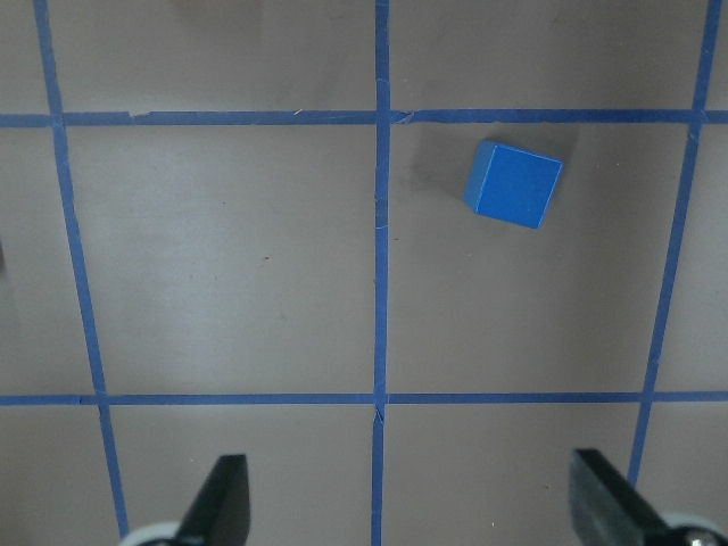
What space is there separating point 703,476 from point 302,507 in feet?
1.243

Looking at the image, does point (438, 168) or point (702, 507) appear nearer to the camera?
point (438, 168)

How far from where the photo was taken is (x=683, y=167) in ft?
1.337

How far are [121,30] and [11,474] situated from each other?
41.1 centimetres

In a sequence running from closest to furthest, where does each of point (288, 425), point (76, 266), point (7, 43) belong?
point (7, 43)
point (76, 266)
point (288, 425)

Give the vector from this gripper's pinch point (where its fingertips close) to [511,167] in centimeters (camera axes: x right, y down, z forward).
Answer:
(8.6, -12.9, 19.7)

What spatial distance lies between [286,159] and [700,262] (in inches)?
13.53

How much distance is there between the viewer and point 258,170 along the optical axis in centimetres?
40.8

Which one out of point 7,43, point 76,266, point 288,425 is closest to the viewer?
point 7,43

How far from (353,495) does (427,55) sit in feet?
1.276

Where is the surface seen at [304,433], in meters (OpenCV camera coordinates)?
(-0.056, 0.145, 0.478)

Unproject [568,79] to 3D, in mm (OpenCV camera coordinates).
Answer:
(148, -143, 388)

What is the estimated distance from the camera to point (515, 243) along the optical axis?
426mm

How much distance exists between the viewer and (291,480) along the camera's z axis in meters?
0.493

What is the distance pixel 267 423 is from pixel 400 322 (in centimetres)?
15.3

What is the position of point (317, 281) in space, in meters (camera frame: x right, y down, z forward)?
(-0.040, 0.007, 0.435)

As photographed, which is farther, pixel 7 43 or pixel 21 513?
pixel 21 513

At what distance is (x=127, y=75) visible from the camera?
0.387 metres

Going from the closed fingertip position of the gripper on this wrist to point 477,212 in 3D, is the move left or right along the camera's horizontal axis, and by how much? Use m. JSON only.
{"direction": "right", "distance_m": 0.065}

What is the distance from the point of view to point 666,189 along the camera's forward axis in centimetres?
41.3

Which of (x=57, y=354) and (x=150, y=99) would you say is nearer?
(x=150, y=99)

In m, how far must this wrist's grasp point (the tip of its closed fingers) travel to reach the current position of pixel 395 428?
0.327

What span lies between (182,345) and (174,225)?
4.10 inches

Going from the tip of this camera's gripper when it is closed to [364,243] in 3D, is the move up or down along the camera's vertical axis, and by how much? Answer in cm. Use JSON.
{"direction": "up", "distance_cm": 8.1}

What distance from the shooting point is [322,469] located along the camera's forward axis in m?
0.489

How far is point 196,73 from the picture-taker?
1.268ft

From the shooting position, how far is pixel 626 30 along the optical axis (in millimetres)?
378
